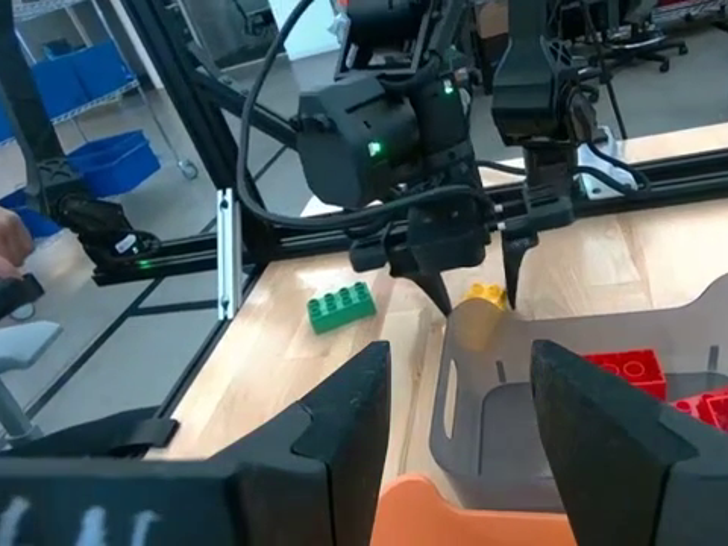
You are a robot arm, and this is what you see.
Question: which of the spot at (372, 508) and the spot at (132, 175) does the camera see from farther away
Answer: the spot at (132, 175)

Question: Is the spot at (428, 62) or the spot at (634, 405) the nearer one?
Answer: the spot at (634, 405)

Question: Could you check which is nearer to the camera, the spot at (166, 334) or the spot at (577, 454)?
Answer: the spot at (577, 454)

Question: what's the real distance the spot at (634, 405) to the spot at (132, 175)
Answer: 3.861 metres

Question: Could you tell me how far apart the spot at (428, 62) and the spot at (372, 508) really are?
Answer: 0.275 metres

Question: How far does the camera sit from the spot at (184, 111)?
Answer: 0.539 metres

